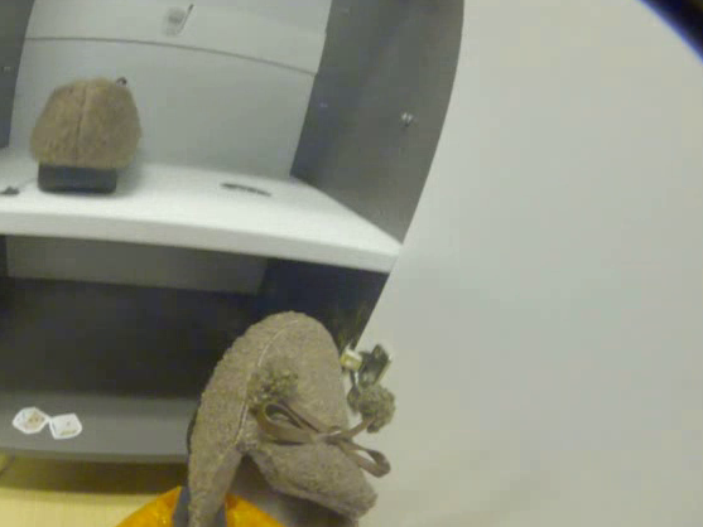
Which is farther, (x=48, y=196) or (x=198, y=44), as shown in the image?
(x=198, y=44)

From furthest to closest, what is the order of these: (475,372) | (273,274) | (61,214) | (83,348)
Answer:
(273,274), (83,348), (475,372), (61,214)

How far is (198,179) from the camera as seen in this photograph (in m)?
0.352

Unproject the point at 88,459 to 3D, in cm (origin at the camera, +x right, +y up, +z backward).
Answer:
(-19.0, -16.9, -23.1)

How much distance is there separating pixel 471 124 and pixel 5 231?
0.297m

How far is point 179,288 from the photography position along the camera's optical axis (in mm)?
539

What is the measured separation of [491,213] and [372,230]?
118 mm

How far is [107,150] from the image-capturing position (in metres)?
0.212

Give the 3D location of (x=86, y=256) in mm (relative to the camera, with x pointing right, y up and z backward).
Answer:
(-335, 22, -456)

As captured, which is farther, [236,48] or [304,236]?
[236,48]

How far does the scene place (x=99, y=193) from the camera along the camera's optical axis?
0.224 meters

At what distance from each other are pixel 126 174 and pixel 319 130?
0.237 meters

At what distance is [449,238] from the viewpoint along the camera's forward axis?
273mm

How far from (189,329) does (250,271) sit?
161 millimetres

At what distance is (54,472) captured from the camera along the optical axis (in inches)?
11.37

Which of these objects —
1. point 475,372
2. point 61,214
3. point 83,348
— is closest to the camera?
point 61,214

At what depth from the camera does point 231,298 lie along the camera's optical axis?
550mm

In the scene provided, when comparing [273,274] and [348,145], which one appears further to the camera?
[273,274]

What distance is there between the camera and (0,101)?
0.279 meters

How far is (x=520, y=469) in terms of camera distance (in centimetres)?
18.9

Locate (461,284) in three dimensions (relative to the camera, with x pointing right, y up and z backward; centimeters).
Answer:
(7.1, -1.2, -25.9)

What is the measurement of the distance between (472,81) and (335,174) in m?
0.204

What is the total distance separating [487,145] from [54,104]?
0.269 metres
